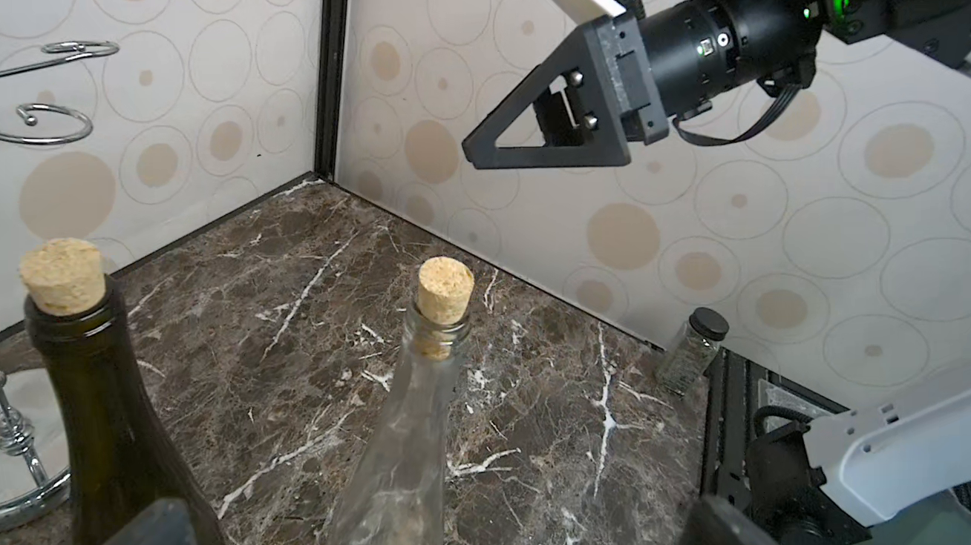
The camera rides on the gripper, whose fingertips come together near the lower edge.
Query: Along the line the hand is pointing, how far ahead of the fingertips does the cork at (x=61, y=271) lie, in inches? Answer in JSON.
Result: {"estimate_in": 3.0}
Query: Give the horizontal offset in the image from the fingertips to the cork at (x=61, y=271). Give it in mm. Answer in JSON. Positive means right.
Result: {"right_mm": -120}
